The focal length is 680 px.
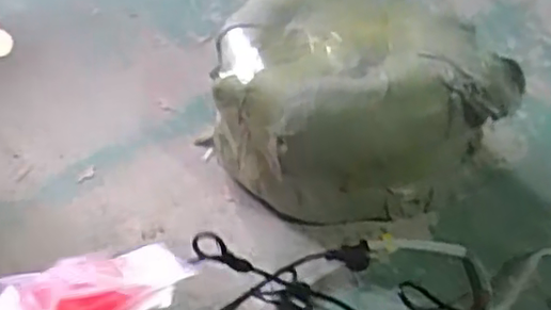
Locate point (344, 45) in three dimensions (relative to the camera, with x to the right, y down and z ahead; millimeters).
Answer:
(78, -124, 760)

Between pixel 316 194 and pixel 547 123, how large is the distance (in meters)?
0.395

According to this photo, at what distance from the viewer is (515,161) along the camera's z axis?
88.6 centimetres

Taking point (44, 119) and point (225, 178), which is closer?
point (225, 178)

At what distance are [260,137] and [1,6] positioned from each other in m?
0.729

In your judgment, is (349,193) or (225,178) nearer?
(349,193)

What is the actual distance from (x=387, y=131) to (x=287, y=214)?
0.156 metres

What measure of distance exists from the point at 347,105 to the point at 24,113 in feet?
1.829

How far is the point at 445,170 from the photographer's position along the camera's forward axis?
2.446 feet

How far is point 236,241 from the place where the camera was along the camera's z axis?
778mm

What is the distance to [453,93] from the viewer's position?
2.281 feet

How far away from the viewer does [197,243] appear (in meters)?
0.668

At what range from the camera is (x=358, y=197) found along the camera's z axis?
751 mm

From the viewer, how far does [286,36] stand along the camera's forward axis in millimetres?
783

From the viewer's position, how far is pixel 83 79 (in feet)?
3.527

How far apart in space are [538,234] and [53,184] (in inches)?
23.34

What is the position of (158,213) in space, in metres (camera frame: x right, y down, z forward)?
(-0.137, 0.069, 0.793)

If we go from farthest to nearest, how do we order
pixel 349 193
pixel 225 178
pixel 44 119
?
pixel 44 119 → pixel 225 178 → pixel 349 193

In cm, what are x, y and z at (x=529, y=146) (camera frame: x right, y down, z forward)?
(34.2, -1.2, 90.7)

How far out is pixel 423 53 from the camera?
0.745 meters

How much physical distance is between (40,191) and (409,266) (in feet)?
1.521

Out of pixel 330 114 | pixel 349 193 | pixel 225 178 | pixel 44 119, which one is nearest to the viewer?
pixel 330 114

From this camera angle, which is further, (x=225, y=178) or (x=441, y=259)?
(x=225, y=178)
